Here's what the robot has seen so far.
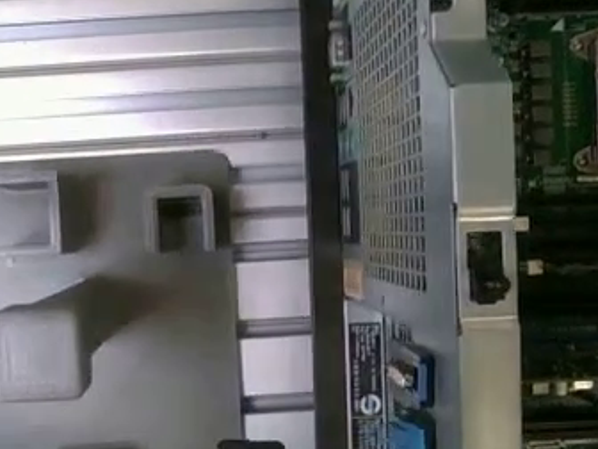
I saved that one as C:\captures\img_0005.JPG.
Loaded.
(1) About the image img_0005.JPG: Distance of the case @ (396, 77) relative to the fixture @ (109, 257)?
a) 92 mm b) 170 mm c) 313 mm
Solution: b) 170 mm
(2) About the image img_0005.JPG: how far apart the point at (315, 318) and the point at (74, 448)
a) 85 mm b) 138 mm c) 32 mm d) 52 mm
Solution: b) 138 mm
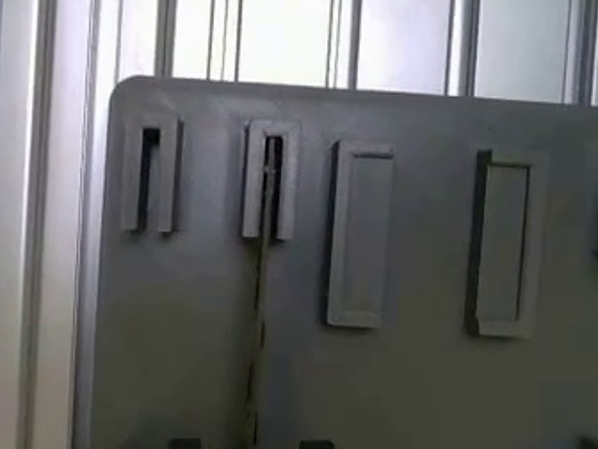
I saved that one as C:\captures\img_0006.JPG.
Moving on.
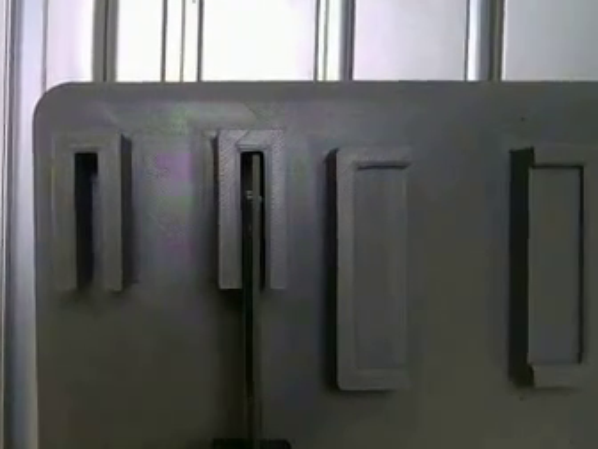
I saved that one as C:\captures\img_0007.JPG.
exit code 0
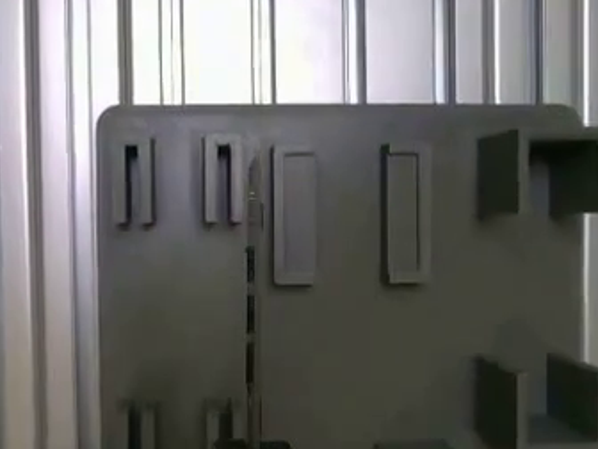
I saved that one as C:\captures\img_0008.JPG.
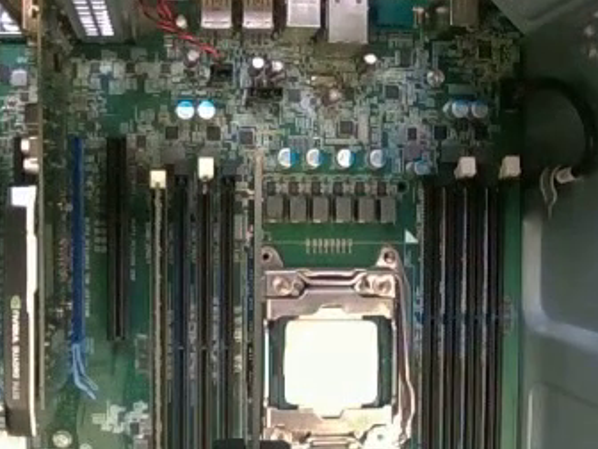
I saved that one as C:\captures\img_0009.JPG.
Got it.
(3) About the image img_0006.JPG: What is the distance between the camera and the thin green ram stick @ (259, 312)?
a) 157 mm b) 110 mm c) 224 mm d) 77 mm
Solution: c) 224 mm
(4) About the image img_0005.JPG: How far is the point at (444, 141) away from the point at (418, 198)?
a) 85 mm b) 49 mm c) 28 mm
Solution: c) 28 mm
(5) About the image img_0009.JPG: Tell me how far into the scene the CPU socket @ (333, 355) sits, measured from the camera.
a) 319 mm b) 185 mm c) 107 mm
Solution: a) 319 mm
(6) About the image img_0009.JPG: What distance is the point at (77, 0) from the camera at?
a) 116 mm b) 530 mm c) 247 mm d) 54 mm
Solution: c) 247 mm
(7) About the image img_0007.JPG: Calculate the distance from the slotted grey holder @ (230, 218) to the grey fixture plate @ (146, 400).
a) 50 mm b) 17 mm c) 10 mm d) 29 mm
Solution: a) 50 mm
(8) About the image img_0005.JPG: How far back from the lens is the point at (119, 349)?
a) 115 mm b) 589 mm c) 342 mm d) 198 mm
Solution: c) 342 mm
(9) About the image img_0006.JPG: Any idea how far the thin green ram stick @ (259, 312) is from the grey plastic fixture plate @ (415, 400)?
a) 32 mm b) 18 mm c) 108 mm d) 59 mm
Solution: d) 59 mm
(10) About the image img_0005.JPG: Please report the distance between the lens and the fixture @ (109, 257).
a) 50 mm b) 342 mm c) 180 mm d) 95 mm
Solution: b) 342 mm
